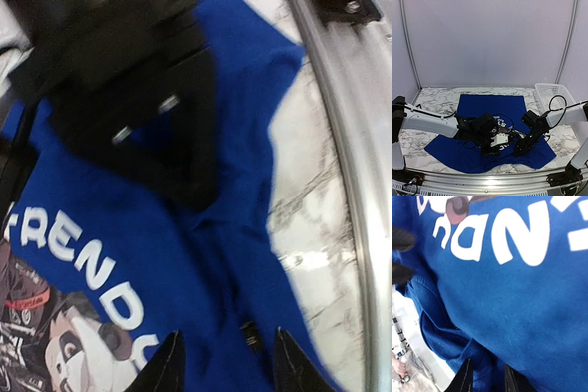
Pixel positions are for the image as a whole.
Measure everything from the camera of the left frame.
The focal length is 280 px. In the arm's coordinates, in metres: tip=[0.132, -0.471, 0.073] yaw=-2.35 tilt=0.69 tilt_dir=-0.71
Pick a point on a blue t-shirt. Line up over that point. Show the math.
Blue t-shirt: pixel (206, 270)
Going straight down, the gripper lands at: (235, 320)
Error right in the image ≈ -0.016 m
Error up in the image ≈ 0.029 m
Image right, in the arm's axes = (cos(yaw), sin(yaw)) = (cos(-2.35), sin(-2.35)) = (-0.703, -0.711)
Image up, in the arm's axes = (-sin(yaw), cos(yaw)) = (0.711, -0.703)
Move = error right * image right + error up * image up = -0.016 * (-0.703, -0.711) + 0.029 * (0.711, -0.703) = (0.032, -0.009) m
New position = tip + move = (0.132, -0.471) + (0.032, -0.009) = (0.164, -0.480) m
Length of the move = sqrt(0.032^2 + (-0.009)^2) = 0.033 m
Already lined up (within 0.02 m)? 0.033 >= 0.02, so no
